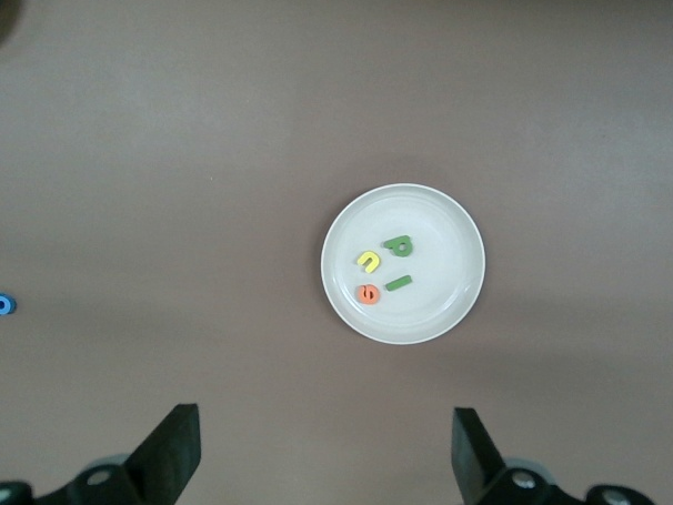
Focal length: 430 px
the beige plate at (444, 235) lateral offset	Right by 4.8 inches.
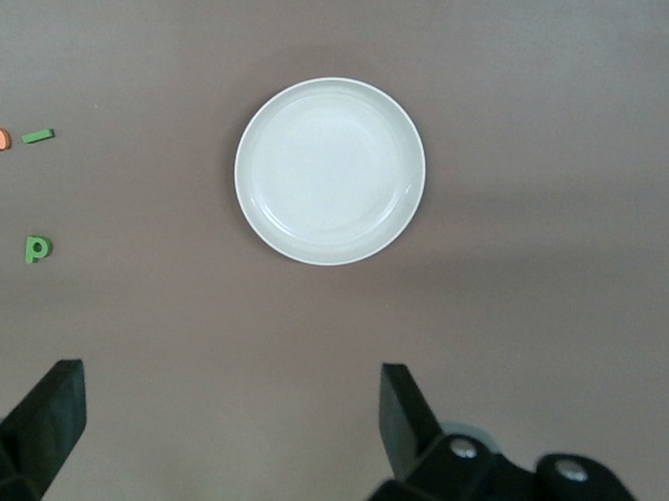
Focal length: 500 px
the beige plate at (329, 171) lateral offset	Right by 3.1 inches.
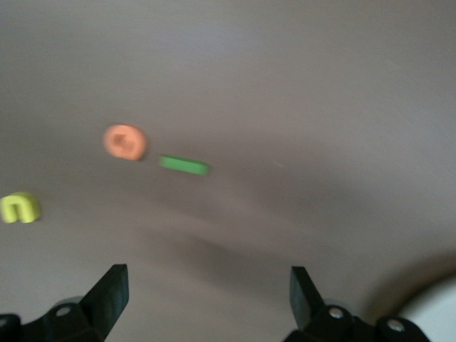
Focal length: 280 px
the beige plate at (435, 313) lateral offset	Right by 7.4 inches.
